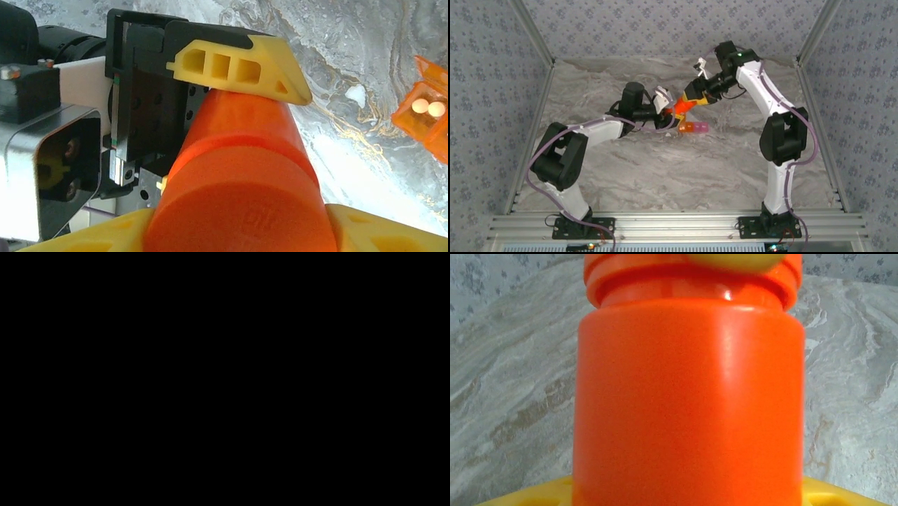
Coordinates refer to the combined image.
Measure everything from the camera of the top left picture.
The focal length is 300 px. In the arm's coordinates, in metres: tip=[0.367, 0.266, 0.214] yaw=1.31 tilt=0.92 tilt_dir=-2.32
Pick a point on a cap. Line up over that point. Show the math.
Cap: pixel (237, 242)
Where the gripper would land: (428, 145)
Gap right in the picture: about 0.015 m, after correcting for the viewing angle (in raw pixels, the point is left of the landing spot)
Gap up in the picture: about 0.004 m
Picture right, in the arm's axes = (cos(yaw), sin(yaw)) = (cos(1.31), sin(1.31)) = (0.258, 0.966)
Picture up, in the arm's axes = (-sin(yaw), cos(yaw)) = (-0.966, 0.258)
Move = gap right * picture right + gap up * picture up = 0.015 * (0.258, 0.966) + 0.004 * (-0.966, 0.258) = (0.000, 0.016) m
New position = tip + move = (0.367, 0.266) + (0.000, 0.016) = (0.367, 0.282) m
Length of the move = sqrt(0.000^2 + 0.016^2) = 0.016 m
Lined up to begin with (within 0.02 m)? 0.016 < 0.02, so yes
